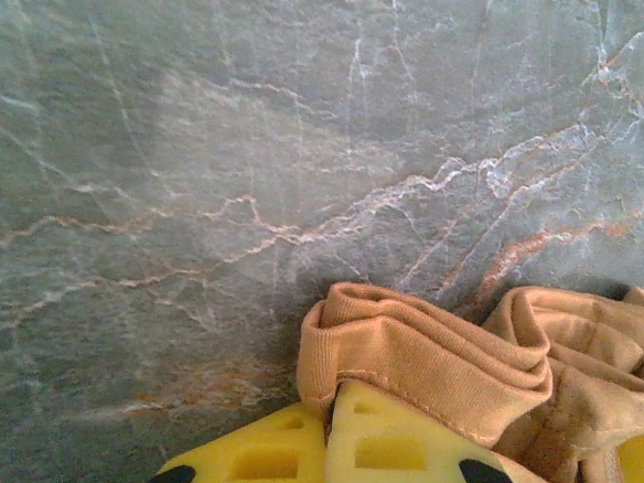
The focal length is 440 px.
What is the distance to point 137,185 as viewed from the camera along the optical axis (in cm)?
6.7

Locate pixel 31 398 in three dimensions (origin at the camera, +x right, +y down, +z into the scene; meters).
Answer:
(-0.045, 0.024, 0.066)

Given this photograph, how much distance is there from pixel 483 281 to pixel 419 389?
0.142 ft

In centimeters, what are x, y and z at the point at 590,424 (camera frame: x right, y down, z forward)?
(6.5, 4.4, 10.3)

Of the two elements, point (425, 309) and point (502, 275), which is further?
point (502, 275)

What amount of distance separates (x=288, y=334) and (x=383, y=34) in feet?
0.20

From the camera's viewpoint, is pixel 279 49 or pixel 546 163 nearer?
pixel 279 49

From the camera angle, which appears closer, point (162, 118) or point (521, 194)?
point (162, 118)

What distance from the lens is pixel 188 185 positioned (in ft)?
0.23

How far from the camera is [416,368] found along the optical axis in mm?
83

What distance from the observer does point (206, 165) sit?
72mm

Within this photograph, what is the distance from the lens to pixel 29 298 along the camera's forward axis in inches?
2.48

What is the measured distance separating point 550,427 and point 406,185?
73 mm

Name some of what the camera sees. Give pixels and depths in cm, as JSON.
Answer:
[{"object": "t-shirt", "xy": [416, 354], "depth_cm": 8.3}]

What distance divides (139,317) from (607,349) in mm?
124

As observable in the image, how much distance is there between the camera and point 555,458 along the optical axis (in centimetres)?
10.8

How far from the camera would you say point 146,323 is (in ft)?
0.24

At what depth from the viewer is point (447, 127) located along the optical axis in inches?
3.77
